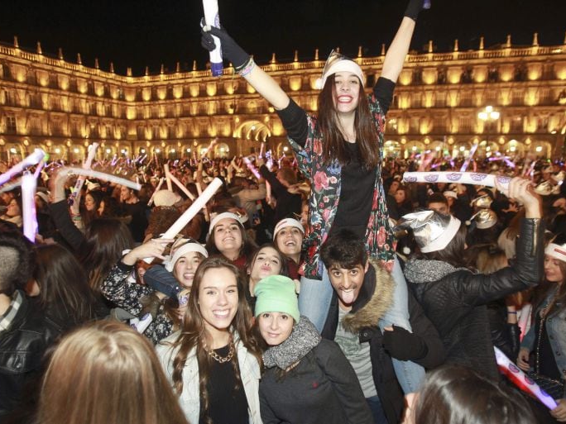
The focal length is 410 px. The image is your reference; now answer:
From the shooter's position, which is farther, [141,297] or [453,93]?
[453,93]

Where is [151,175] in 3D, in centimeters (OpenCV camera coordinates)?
(-634, -176, 1965)

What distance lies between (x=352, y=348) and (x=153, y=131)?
69697 mm

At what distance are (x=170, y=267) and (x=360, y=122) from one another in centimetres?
200

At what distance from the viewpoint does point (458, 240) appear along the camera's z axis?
9.63 feet

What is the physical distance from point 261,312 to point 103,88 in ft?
228

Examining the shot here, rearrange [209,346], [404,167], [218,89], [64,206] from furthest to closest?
[218,89] > [404,167] > [64,206] > [209,346]

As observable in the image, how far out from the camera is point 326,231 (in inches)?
100

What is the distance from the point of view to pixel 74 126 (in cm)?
5797

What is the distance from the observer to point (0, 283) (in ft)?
7.59

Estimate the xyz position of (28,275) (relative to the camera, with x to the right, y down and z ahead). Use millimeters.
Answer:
(-1547, 387, 2464)

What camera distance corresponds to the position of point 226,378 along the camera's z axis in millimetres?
2439

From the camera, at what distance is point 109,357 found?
143cm

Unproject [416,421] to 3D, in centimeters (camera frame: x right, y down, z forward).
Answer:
(46, 72, 141)

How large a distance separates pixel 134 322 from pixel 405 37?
9.08ft

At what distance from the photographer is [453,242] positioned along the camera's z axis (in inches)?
115

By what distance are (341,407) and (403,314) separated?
67cm

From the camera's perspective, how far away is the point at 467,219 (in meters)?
7.26

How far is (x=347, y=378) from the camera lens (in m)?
2.36

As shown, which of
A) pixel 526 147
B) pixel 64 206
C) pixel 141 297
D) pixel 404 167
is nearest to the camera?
pixel 141 297

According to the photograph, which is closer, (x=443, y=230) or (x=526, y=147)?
(x=443, y=230)

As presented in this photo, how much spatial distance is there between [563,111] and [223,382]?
6090 cm

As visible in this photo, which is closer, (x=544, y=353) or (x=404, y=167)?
(x=544, y=353)
